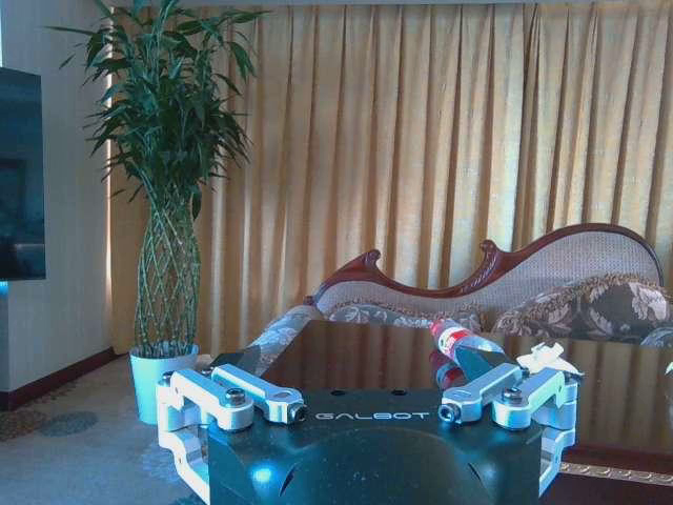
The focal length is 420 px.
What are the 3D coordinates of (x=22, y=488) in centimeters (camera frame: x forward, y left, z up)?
(155.1, 118.8, -87.1)

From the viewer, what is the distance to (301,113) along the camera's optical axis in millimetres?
2623

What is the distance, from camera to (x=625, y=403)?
1.896ft

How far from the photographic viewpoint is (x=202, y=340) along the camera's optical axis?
2.776 m

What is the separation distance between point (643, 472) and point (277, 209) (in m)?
2.413

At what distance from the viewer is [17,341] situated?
7.048 feet

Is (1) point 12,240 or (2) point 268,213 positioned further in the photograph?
(2) point 268,213

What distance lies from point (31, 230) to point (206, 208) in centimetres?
100.6

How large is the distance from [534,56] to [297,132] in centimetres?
150.1

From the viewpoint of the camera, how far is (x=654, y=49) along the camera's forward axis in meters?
2.390

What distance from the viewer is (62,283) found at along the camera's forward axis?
7.939 feet

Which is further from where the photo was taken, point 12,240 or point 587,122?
point 587,122

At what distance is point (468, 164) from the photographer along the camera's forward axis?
2.517 meters

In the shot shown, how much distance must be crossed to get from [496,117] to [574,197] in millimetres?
677

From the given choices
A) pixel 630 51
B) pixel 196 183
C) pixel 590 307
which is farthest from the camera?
pixel 630 51

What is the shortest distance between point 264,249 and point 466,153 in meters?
1.408

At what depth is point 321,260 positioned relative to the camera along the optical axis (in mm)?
2691

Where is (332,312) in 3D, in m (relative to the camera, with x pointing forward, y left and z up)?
(1.878, 0.024, -0.252)

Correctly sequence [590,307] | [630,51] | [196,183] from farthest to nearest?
1. [630,51]
2. [196,183]
3. [590,307]

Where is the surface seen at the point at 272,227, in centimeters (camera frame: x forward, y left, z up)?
(270.8, 42.6, 19.3)

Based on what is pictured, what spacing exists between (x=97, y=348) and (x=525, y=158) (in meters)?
2.998

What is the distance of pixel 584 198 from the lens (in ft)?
8.211

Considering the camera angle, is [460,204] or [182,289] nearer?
[182,289]
